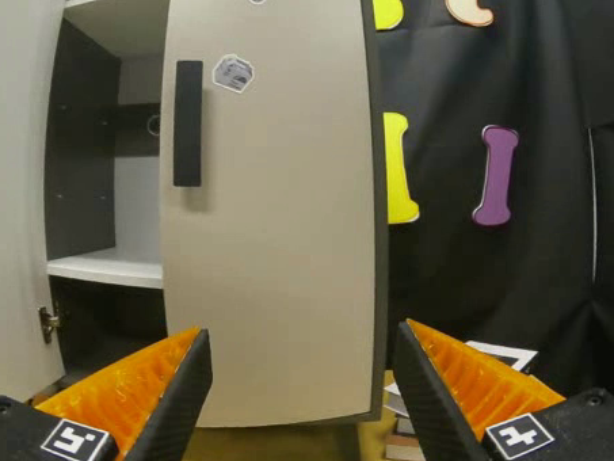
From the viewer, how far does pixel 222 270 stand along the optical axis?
1.367 ft

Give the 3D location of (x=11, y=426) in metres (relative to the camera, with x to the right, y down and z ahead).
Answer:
(-0.068, 0.057, 0.064)

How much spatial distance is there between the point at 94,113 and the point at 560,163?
114.8cm

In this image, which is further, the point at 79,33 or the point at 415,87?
the point at 415,87

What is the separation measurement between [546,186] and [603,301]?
0.43m

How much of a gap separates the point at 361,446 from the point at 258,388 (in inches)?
9.32

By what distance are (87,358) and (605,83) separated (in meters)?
1.46

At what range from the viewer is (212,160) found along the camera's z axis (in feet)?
1.33

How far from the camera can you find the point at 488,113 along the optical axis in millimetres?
964

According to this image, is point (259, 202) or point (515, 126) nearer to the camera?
point (259, 202)

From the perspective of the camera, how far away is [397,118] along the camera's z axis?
0.96 metres

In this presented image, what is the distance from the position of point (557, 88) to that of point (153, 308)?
1.24 metres

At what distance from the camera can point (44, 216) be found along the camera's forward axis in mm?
549

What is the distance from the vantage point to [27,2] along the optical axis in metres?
0.39

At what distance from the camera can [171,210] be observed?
402 mm

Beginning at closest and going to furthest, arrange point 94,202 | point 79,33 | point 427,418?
1. point 427,418
2. point 79,33
3. point 94,202

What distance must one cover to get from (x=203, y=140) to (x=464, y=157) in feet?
2.52

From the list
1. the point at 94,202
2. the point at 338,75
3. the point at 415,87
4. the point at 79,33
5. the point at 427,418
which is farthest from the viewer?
the point at 415,87

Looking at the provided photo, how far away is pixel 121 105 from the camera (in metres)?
0.77

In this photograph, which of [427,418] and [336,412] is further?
[336,412]

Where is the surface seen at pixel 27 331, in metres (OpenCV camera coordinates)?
(-0.418, 0.189, 0.492)

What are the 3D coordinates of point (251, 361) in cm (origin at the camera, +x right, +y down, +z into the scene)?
(-5.9, 16.4, 42.5)

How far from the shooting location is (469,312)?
3.293 feet
